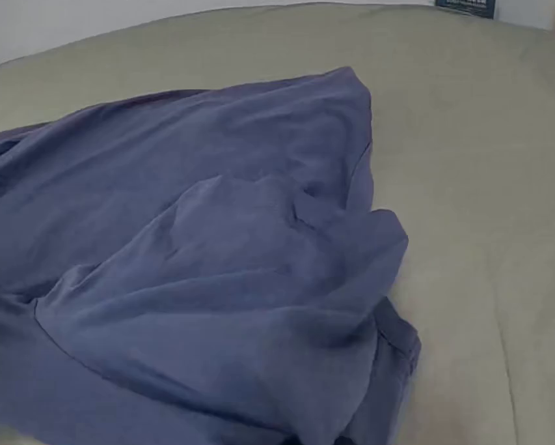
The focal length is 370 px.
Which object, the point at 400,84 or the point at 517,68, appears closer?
the point at 400,84

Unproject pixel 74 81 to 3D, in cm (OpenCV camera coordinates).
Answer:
(-36.2, -25.8, 57.6)

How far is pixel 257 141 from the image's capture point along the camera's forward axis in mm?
280

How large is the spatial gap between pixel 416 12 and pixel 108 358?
0.90 metres

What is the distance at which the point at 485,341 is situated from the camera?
0.18 m

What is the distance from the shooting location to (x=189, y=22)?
2.680ft

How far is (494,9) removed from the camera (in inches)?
32.89

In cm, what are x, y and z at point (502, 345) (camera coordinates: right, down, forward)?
(12.7, 6.7, 17.4)

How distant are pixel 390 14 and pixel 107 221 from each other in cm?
74.3

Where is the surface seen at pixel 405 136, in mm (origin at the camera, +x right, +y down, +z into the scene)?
(115, -81, 321)

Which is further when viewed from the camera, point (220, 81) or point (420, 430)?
point (220, 81)

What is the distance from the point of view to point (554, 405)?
0.469ft

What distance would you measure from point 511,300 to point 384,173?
0.454 ft

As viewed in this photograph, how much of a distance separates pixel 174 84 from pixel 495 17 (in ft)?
3.09

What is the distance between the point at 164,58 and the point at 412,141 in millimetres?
444

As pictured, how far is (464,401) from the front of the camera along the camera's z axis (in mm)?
156

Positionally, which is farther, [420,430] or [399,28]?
[399,28]

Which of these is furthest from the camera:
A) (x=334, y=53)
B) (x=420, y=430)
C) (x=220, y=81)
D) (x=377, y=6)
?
(x=377, y=6)

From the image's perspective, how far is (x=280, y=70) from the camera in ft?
1.51

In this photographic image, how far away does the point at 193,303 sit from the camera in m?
0.17

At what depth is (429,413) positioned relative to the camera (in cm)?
15.5

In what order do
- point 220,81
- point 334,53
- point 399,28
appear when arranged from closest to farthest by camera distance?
1. point 220,81
2. point 334,53
3. point 399,28

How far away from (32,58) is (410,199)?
123.0 cm
